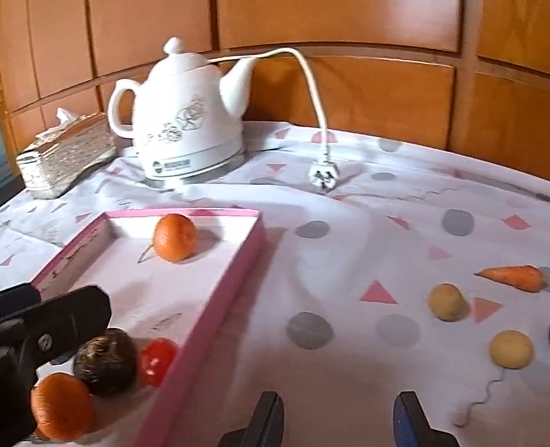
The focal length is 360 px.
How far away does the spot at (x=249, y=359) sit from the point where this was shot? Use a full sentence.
From the lens, the spot at (x=249, y=359) is about 0.206 m away.
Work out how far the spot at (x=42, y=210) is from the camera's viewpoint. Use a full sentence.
Measured from the camera, the spot at (x=42, y=210) is 0.515 m away.
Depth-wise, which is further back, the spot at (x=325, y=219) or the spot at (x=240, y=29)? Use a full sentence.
Of the two, the spot at (x=325, y=219) and the spot at (x=240, y=29), the farther is the spot at (x=240, y=29).
